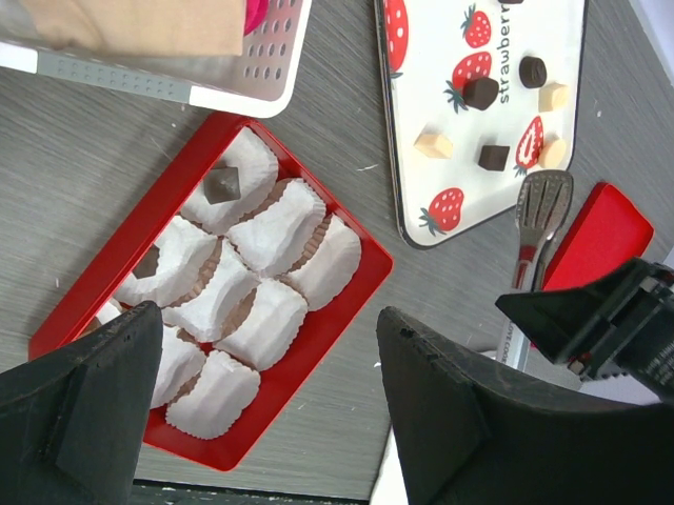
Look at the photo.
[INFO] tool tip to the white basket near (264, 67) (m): 0.212
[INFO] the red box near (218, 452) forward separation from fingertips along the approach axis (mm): 48
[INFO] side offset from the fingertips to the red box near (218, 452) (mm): 51 to the left
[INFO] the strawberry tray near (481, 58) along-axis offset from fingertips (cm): 35.8
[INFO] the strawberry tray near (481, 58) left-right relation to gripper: right
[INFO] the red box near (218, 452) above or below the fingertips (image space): below
